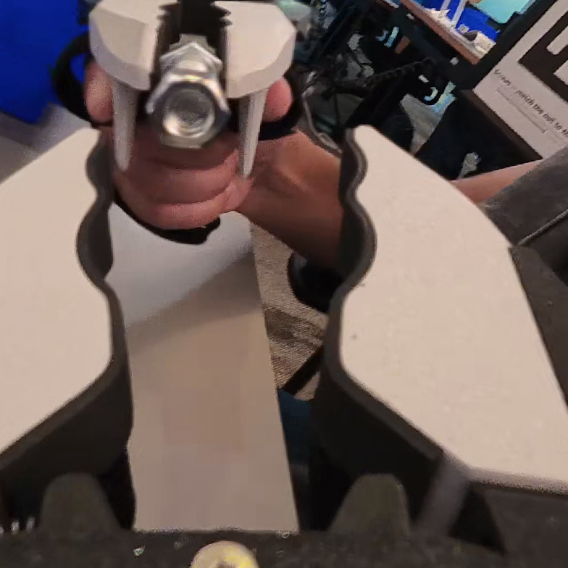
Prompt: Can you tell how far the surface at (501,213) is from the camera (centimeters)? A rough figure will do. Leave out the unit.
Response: 41

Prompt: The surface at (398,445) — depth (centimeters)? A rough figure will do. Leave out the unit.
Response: 7

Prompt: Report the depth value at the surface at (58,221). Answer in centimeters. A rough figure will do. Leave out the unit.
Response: 9

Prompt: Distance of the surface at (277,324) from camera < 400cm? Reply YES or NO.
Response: YES

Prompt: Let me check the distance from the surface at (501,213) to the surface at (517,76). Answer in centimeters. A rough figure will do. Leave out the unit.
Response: 49

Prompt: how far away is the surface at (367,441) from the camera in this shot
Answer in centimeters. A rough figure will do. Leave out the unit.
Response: 8

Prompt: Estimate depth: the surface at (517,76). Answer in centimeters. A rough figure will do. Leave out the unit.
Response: 80

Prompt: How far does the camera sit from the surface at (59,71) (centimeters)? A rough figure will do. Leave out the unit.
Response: 25

